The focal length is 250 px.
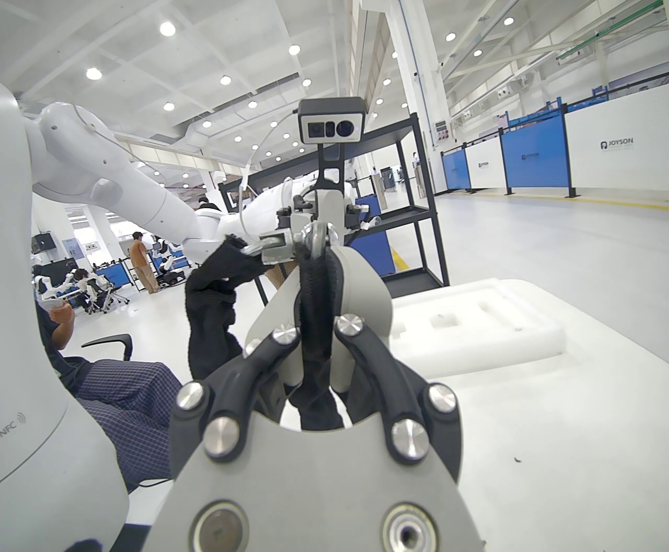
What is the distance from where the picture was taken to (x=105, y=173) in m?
0.41

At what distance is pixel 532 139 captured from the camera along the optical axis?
3.12m

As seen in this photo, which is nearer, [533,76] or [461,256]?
[461,256]

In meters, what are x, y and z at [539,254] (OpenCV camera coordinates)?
(1.743, -0.083, 1.888)

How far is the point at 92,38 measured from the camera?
3378 millimetres

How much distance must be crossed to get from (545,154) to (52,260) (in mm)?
9185

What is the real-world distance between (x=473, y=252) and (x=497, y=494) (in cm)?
244.1

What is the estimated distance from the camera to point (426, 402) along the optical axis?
2.62 inches

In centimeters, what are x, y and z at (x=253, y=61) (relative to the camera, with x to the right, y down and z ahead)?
(-134.1, -405.5, 487.5)

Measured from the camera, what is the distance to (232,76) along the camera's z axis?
16.683 feet

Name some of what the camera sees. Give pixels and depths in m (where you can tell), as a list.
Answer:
- white foam tray [481,324]: 0.411 m
- black fabric-sleeved cable [211,303]
- silver lock [313,240]: 0.108 m

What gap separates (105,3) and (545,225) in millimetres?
6029

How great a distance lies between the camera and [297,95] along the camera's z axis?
6.15 meters

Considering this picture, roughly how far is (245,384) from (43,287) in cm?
717.9

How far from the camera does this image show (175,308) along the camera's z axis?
3749 millimetres

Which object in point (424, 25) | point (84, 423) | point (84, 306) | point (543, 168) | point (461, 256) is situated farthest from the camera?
point (84, 306)

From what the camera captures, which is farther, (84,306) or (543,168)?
(84,306)

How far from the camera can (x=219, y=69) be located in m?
4.82
